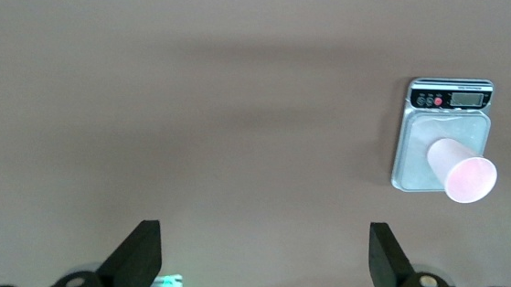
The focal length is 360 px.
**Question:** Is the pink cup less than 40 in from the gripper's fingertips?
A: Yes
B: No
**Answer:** A: Yes

